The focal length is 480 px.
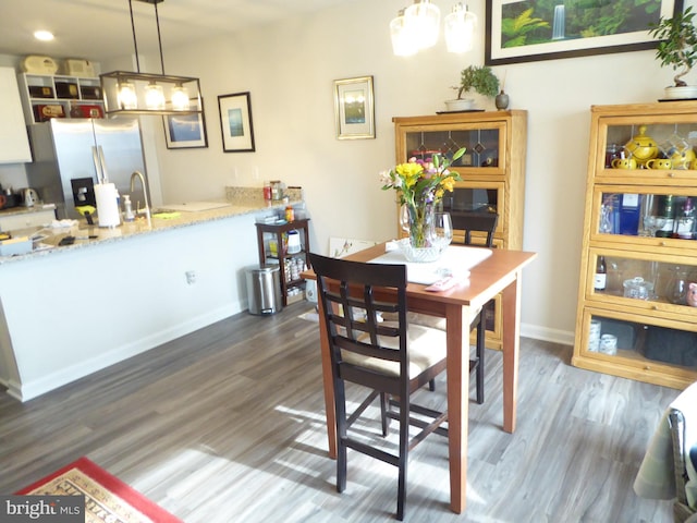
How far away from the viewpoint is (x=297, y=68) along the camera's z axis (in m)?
4.25

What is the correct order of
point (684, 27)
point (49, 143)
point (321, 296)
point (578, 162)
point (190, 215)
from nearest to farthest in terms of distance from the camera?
1. point (321, 296)
2. point (684, 27)
3. point (578, 162)
4. point (190, 215)
5. point (49, 143)

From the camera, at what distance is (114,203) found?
3.51 m

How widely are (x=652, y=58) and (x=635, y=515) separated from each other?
2.42 meters

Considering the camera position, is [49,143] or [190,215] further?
[49,143]

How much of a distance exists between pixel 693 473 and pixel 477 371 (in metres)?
1.26

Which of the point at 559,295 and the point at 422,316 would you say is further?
the point at 559,295

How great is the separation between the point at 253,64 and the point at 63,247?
251 cm

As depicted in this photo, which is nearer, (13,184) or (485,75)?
(485,75)

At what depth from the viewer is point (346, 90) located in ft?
13.1

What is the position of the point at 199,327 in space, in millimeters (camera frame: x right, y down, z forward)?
(-1227, 544, 3963)

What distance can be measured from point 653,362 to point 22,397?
12.5 ft

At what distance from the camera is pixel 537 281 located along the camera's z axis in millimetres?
3418

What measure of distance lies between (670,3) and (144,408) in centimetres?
374

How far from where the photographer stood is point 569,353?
323 cm

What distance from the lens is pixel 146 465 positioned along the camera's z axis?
7.48 feet

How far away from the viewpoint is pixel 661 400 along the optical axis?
2633 millimetres

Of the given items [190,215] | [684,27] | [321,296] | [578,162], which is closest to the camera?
[321,296]

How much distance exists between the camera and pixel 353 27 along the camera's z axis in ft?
12.6

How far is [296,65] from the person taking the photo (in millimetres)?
4250

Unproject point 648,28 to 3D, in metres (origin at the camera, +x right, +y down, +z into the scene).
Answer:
(1.70, -1.32, 2.72)

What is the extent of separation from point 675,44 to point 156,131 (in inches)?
197

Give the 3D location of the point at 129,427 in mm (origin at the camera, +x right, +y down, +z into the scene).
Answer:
(-1189, 900, 2602)
